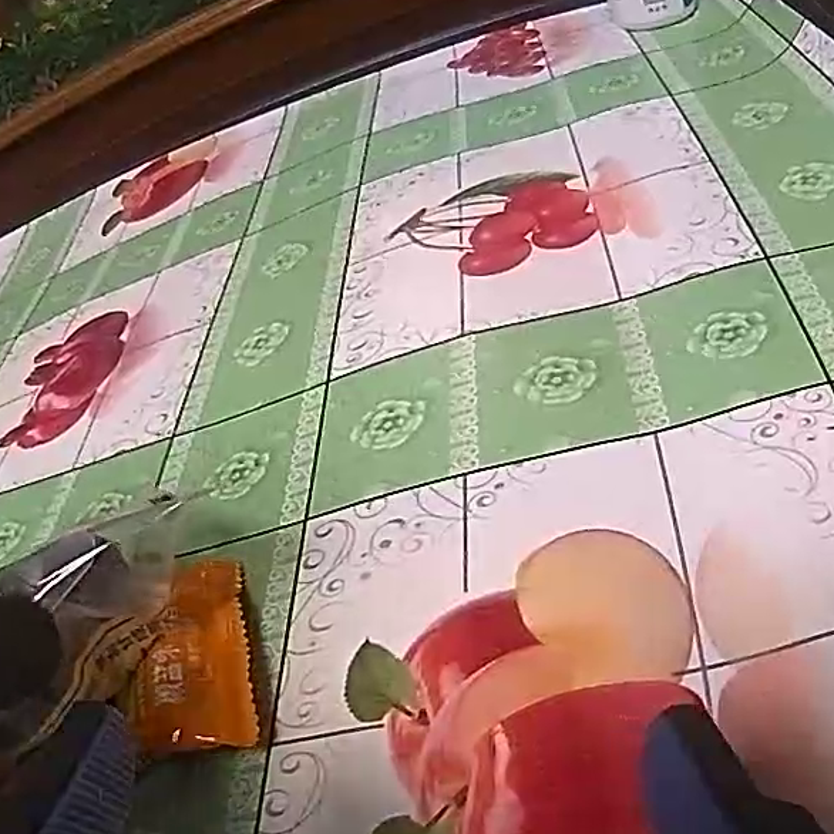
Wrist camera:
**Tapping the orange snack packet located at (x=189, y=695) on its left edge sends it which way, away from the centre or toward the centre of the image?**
toward the centre

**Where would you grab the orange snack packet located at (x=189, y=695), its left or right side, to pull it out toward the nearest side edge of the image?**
left

